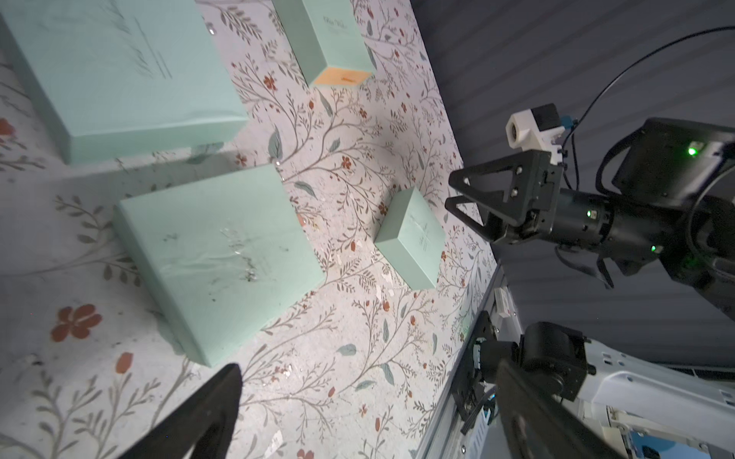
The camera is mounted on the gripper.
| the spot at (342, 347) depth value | 24.7cm |
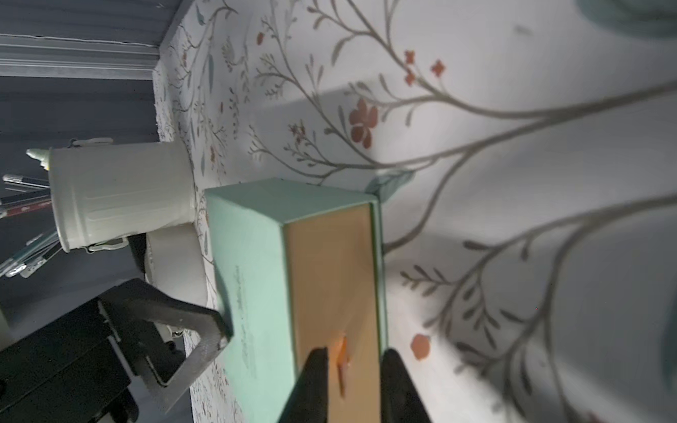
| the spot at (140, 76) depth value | 58.1cm |
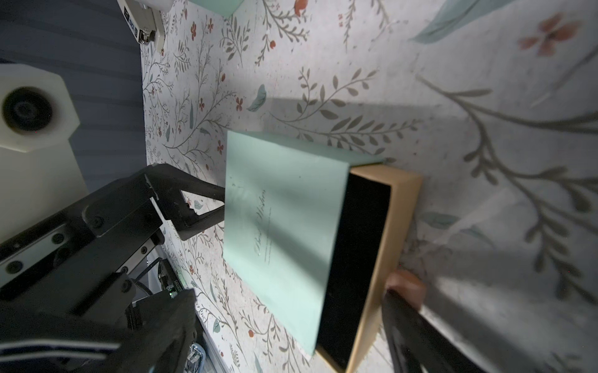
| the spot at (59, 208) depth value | 13.0cm |
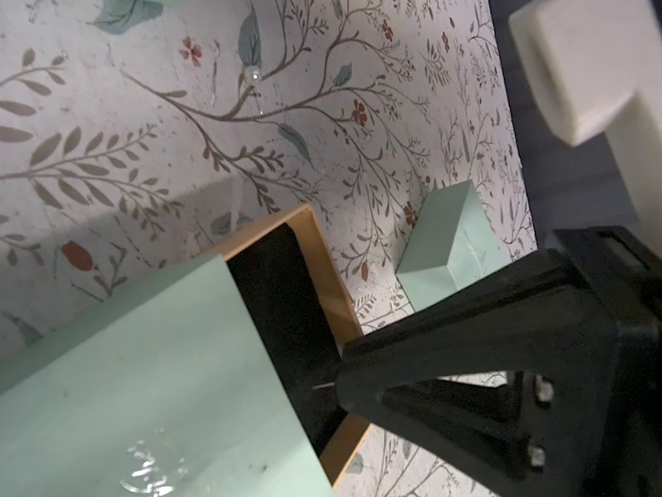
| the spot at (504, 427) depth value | 13.5cm |
